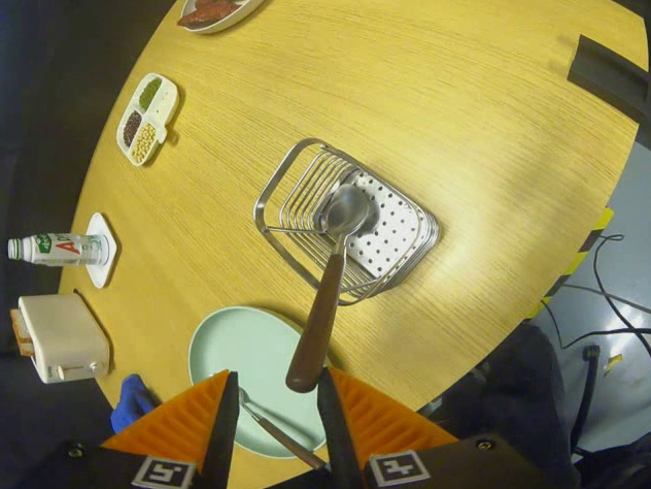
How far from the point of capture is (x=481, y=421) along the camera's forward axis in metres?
0.484

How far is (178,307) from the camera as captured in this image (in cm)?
42.2

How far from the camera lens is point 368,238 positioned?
29.0cm

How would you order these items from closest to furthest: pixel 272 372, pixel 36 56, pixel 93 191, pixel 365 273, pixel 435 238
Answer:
pixel 435 238 < pixel 365 273 < pixel 272 372 < pixel 36 56 < pixel 93 191

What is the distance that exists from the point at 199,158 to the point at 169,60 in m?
0.303

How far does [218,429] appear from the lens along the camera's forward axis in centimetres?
9.0

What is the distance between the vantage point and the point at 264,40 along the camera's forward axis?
0.391 meters

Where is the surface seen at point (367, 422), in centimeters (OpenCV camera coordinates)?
(1.6, 6.7, 9.7)

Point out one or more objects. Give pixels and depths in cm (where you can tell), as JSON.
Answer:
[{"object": "pale green round plate", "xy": [238, 348], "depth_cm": 34.8}, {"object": "round light-wood table", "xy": [434, 64], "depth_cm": 27.5}, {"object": "slim metal fork", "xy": [279, 435], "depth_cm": 30.0}, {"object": "brown-handled metal spoon", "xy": [331, 282]}, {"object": "wire cutlery holder", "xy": [390, 229]}]

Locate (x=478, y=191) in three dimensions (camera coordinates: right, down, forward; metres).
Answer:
(0.126, -0.048, 0.254)

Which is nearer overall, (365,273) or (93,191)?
(365,273)

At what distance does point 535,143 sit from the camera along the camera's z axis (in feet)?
0.747

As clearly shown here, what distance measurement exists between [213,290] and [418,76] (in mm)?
355

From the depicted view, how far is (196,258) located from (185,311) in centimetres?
8.4

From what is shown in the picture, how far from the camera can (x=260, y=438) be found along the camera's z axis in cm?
32.2

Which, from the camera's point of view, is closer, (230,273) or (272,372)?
(272,372)

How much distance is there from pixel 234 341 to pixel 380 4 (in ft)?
1.596

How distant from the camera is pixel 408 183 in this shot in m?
0.285
